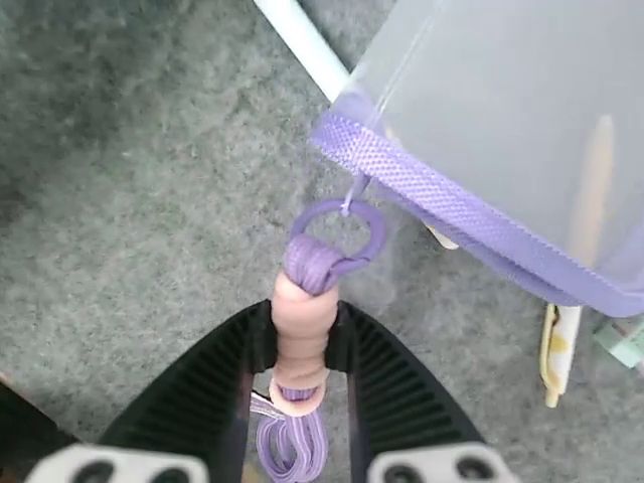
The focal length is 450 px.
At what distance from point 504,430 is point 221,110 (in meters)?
0.215

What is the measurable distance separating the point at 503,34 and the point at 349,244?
107 mm

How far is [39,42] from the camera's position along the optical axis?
0.176 metres

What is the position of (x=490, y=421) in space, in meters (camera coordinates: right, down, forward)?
(0.084, 0.095, 0.242)

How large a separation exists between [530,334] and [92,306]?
8.34 inches

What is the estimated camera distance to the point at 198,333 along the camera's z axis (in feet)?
0.716

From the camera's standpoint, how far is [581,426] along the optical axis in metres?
0.246

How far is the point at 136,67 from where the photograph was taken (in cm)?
18.1

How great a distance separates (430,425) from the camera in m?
0.086

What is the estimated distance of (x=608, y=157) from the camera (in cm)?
20.2

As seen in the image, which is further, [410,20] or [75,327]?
[75,327]

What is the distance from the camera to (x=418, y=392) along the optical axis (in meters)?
0.094

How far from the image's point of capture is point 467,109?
7.56 inches

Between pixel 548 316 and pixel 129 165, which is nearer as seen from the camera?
pixel 129 165

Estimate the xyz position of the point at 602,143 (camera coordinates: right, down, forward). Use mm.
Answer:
(118, -43, 200)

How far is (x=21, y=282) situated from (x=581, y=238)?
10.17 inches

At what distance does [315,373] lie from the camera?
0.421ft

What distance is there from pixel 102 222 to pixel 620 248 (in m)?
0.238

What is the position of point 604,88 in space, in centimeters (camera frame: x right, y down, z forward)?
(11.5, -6.5, 19.2)

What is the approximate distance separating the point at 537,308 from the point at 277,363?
0.151 meters

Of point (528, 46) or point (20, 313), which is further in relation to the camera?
point (20, 313)
